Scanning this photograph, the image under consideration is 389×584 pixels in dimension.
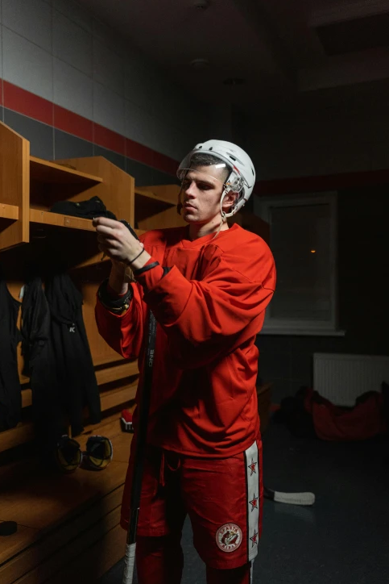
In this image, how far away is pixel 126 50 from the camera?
11.2ft

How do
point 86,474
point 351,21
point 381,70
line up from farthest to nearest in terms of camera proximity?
point 381,70 → point 351,21 → point 86,474

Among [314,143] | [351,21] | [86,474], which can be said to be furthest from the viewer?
[314,143]

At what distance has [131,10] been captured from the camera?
2.98m

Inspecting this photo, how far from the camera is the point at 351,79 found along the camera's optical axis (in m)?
4.05

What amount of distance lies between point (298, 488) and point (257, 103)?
317 cm

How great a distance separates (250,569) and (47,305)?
1448mm

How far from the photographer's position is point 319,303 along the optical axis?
4957 mm

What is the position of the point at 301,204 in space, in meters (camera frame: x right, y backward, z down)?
(1.02, -4.97, -0.83)

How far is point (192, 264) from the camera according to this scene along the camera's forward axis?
4.60 feet

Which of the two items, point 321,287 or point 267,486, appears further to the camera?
point 321,287

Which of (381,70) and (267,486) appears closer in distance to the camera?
(267,486)

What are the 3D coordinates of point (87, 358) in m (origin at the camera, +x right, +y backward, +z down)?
(-0.51, -2.49, 0.32)

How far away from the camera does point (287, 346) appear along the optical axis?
16.2ft

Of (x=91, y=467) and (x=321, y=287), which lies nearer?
(x=91, y=467)

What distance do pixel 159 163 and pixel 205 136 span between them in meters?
0.94

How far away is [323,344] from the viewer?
4826 mm

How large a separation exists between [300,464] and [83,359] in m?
1.81

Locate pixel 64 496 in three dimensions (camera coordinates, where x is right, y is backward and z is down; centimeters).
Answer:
(-53, -210, 82)

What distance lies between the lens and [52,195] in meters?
2.70

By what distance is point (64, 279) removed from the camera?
2.49m

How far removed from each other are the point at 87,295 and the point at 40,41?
1.32 metres

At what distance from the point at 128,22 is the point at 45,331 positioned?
197 cm
